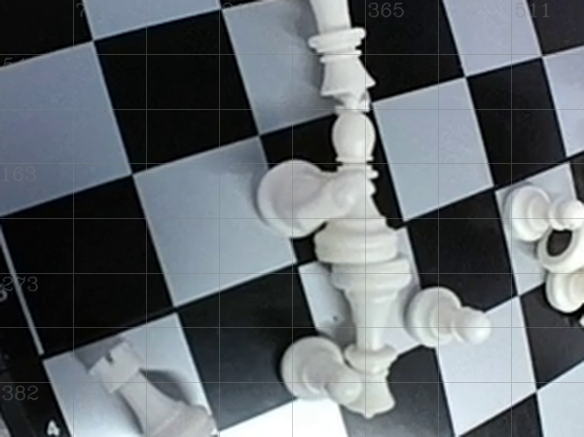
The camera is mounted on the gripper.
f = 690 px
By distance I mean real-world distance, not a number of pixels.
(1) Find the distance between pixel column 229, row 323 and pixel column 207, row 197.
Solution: About 30 mm.
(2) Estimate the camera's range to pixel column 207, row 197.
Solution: About 157 mm.
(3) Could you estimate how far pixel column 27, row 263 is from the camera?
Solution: About 142 mm.
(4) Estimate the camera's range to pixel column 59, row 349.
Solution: About 145 mm.
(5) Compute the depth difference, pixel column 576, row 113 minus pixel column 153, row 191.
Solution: About 49 mm.
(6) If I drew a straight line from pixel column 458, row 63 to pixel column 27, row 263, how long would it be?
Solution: About 123 mm.
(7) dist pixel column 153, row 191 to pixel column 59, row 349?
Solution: About 42 mm.
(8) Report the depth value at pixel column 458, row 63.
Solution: About 183 mm.
